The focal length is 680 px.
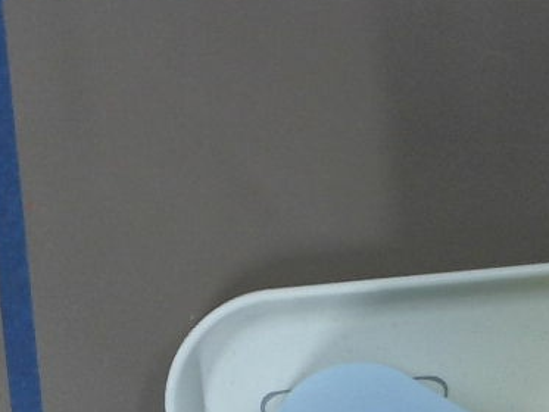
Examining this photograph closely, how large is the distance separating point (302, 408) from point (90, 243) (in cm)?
8.1

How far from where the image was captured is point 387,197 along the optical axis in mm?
217

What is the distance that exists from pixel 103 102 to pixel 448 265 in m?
0.119

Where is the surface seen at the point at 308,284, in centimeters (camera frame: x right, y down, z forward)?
(1.1, 2.5, 21.7)

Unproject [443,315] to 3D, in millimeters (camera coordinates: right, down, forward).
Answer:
(53, 34, 219)

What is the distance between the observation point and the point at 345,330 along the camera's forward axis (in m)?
0.216

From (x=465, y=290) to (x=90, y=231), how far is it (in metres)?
0.118

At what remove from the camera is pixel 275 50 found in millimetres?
209

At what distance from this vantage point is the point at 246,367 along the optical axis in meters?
0.214

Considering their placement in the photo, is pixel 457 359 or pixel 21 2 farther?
pixel 457 359

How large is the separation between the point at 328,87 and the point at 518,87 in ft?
0.192

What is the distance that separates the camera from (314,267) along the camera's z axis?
0.216 metres

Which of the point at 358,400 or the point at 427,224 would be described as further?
the point at 427,224

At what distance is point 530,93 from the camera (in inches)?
8.57

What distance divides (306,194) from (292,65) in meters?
0.040

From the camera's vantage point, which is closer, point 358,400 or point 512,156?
point 358,400

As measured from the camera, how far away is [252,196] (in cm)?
21.2

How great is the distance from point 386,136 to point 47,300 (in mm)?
117

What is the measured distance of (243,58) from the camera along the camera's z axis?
8.18 inches

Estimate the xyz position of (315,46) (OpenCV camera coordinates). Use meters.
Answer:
(0.012, -0.048, 0.210)

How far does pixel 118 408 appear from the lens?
215 millimetres
